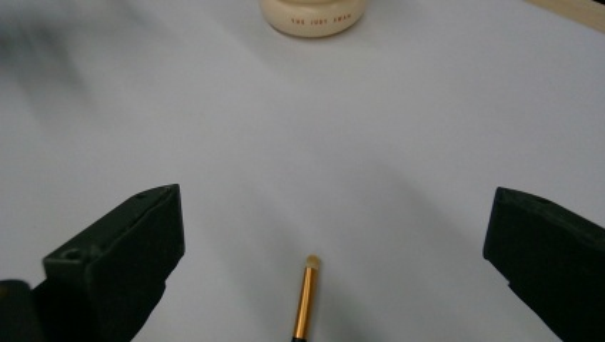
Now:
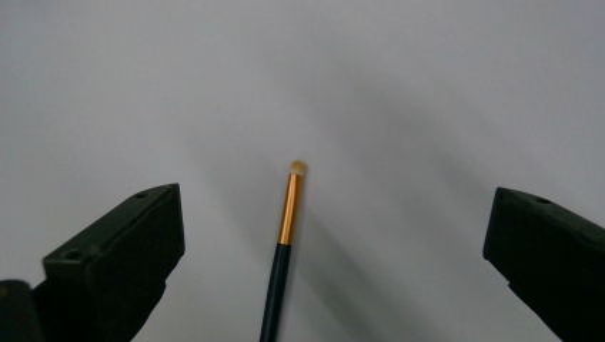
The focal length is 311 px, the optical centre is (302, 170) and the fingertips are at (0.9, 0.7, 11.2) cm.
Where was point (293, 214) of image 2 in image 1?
[308, 308]
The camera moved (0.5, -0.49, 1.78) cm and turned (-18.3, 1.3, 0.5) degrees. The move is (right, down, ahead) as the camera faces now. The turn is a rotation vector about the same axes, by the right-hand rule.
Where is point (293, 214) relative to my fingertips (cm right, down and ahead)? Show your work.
In image 1: (308, 308)
Lens distortion: small
Corrected for the turn = (308, 308) rotated by (18.3, -1.3, -0.5) degrees = (301, 201)
Disparity in y = 201 - 214 = -13 px
Pixels from centre = 201 - 170 = 31 px
Depth = (focal length * move down - pixels from centre * move ahead) / disparity = (311 * (-0.49) - 31 * 1.78) / (-13) = (-152.39 - 55.18) / (-13) = -207.57 / (-13) = 16.0 cm
Right of the camera = (x - centre x) * depth / focal length = (293 - 302) * 16.0 / 311 = -0.5 cm
Down from the camera = (y - centre y) * depth / focal length = (214 - 170) * 16.0 / 311 = 2.3 cm
Offset = (right, down, depth) - fingertips = (-0.5, 2.3, 16.0) - (0.9, 0.7, 11.2) = (-1.4, 1.6, 4.8) cm
Is that point where the fingertips would close? no
